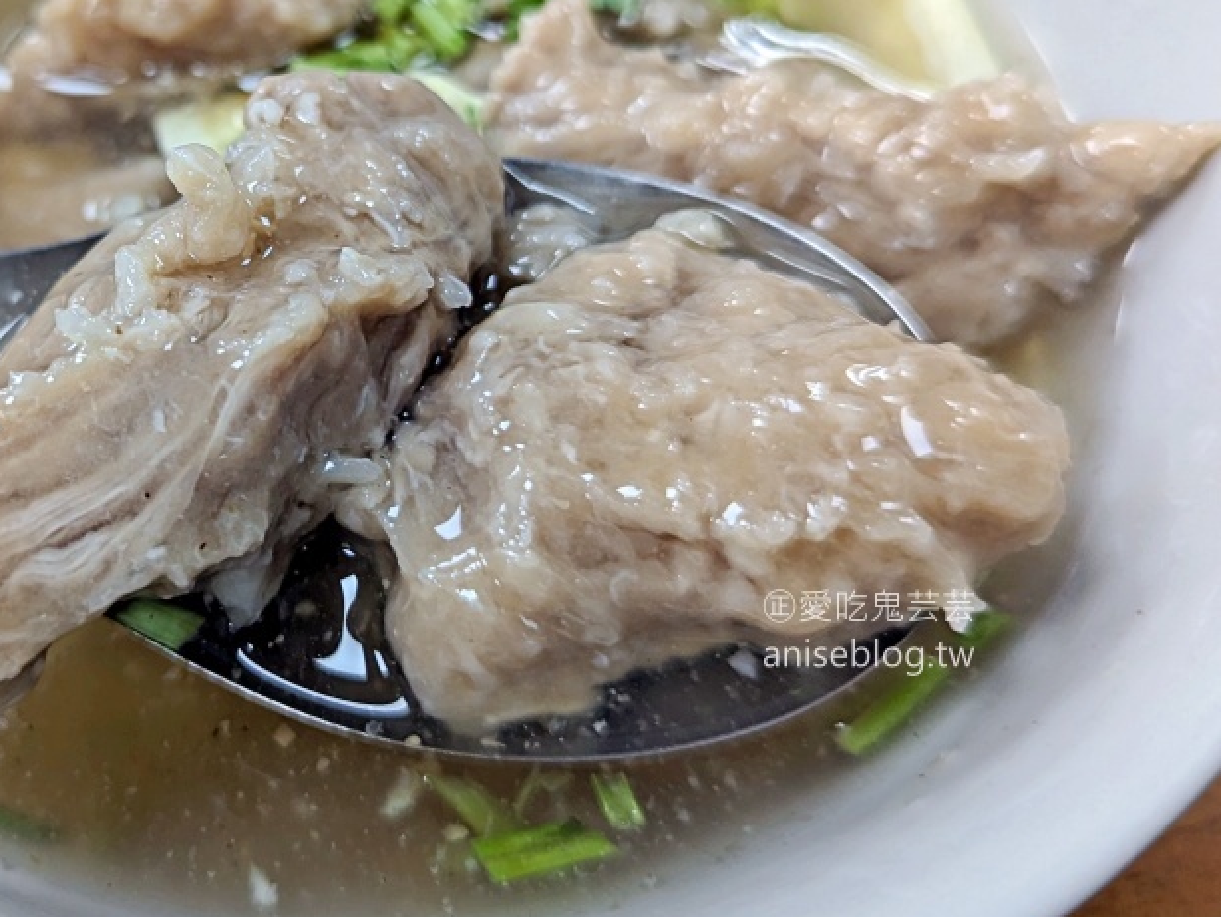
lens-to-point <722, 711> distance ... 12 centimetres
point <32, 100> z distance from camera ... 15 centimetres
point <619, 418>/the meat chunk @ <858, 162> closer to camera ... point <619, 418>
